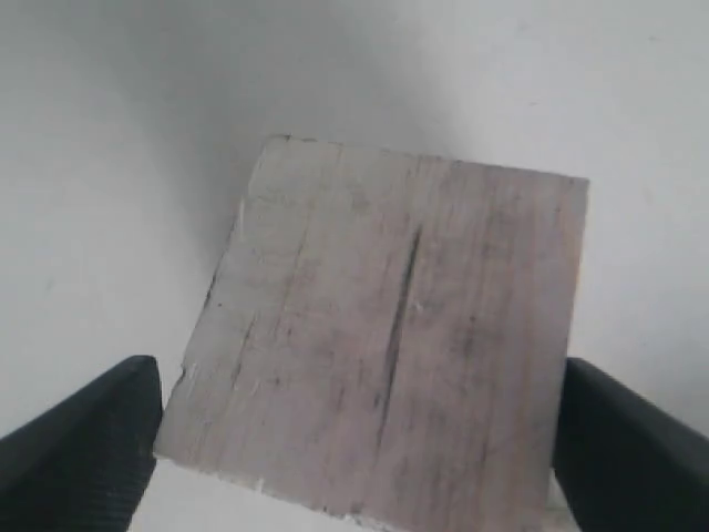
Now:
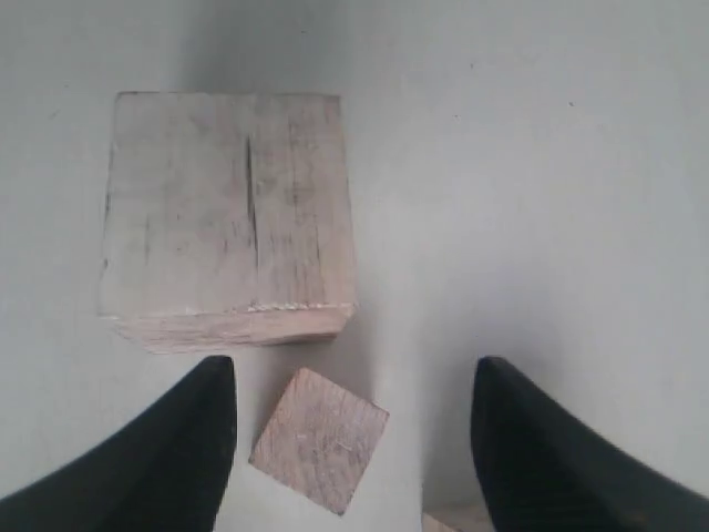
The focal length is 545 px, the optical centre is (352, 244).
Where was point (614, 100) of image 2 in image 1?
out of view
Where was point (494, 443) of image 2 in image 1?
on the gripper
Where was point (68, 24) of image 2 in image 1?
[16, 128]
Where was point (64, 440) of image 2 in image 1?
out of view
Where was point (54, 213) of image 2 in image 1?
hidden
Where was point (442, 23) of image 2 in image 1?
out of view
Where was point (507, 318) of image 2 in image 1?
[686, 339]
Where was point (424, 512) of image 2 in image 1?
out of view
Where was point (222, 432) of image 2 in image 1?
on the gripper
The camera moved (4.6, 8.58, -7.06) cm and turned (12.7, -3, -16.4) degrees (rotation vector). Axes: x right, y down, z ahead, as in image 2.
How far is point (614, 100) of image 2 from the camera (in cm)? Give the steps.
In image 1: out of view, so can't triangulate
Depth ≈ 31.7 cm
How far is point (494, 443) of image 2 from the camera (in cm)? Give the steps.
In image 1: it moves with the camera, so can't triangulate
Depth ≈ 10.5 cm
